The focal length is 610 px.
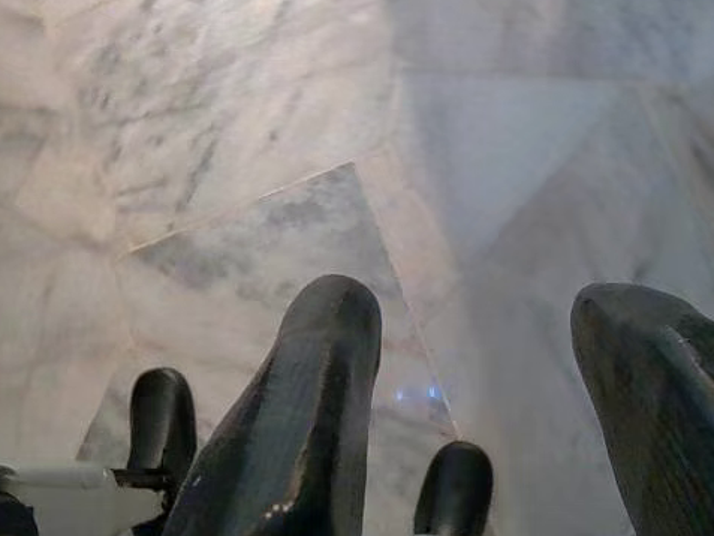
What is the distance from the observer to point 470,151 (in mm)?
668

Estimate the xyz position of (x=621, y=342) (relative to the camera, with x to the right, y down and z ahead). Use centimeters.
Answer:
(3.6, 1.0, 7.9)

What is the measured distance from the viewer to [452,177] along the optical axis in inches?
26.33

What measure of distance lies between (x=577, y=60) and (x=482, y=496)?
47.9cm

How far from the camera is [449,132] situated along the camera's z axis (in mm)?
675

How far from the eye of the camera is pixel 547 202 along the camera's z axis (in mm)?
645

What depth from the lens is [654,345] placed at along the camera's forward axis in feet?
0.235

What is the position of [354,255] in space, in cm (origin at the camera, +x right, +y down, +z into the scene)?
(-0.2, -1.4, 68.1)

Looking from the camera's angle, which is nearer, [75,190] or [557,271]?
[557,271]

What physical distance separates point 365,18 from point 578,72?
25.3cm

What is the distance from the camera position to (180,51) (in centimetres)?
75.1

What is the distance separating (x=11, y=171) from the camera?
2.548 ft

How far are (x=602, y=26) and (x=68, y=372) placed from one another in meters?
0.727

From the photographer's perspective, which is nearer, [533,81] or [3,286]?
[533,81]

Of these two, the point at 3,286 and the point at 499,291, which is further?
the point at 3,286

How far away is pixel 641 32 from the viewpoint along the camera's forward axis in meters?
0.645

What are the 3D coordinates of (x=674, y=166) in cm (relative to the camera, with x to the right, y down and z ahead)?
(33.9, -10.8, 62.2)

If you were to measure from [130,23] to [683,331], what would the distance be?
826 mm

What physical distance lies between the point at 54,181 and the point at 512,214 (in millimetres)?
550

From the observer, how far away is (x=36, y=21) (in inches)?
31.31

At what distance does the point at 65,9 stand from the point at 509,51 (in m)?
0.556
